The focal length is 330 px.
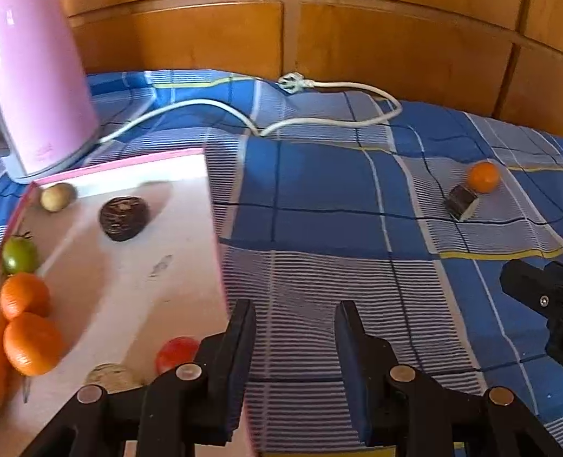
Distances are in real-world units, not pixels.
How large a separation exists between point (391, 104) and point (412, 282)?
29.9cm

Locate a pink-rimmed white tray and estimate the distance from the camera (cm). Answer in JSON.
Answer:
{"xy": [167, 277], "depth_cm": 22.3}

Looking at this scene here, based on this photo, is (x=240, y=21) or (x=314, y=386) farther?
(x=240, y=21)

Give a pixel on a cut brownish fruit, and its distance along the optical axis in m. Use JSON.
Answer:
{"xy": [110, 375], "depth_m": 0.143}

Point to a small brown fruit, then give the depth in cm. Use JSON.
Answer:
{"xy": [57, 197], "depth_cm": 26.3}

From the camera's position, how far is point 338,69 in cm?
46.1

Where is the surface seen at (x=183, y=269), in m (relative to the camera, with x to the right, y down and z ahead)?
(-0.070, 0.029, 0.229)

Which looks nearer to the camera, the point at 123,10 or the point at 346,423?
the point at 346,423

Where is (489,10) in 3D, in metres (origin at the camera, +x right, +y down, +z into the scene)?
(0.326, -0.345, 0.364)

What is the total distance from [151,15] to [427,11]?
16.31 inches

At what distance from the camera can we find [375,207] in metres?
0.295

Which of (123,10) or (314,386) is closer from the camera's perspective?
(314,386)

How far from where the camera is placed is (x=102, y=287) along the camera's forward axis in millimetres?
214

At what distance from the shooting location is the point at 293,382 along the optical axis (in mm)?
177

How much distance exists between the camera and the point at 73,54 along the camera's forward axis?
0.286m

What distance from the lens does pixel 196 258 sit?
0.779 feet

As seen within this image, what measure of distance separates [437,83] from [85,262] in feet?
1.778

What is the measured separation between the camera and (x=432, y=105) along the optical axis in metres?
0.449

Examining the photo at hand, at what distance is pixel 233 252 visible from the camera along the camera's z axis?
0.816ft

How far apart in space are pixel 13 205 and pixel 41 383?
0.230 metres

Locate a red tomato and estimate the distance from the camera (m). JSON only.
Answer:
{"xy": [176, 352], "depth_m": 0.161}

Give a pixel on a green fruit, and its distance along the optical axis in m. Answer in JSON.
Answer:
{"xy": [20, 253], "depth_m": 0.201}

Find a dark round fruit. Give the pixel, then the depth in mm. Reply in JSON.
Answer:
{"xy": [124, 217], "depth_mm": 238}
